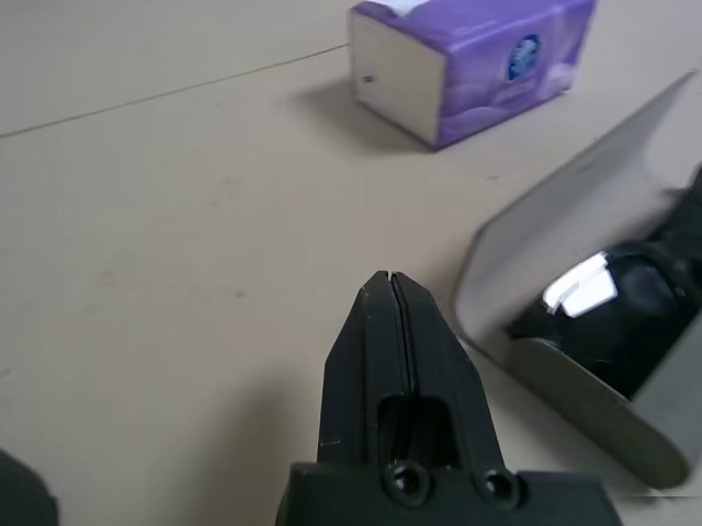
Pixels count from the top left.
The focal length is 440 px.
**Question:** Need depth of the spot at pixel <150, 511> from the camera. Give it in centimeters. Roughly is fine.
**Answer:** 14

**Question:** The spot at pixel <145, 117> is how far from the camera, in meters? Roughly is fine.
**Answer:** 0.32

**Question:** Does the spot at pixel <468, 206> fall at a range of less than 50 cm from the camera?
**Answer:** yes

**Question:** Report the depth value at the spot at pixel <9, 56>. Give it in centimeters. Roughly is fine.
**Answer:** 43

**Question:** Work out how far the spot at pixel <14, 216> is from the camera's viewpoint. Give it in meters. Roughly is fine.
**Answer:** 0.26

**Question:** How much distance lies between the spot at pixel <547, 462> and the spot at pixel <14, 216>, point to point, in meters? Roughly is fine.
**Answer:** 0.31

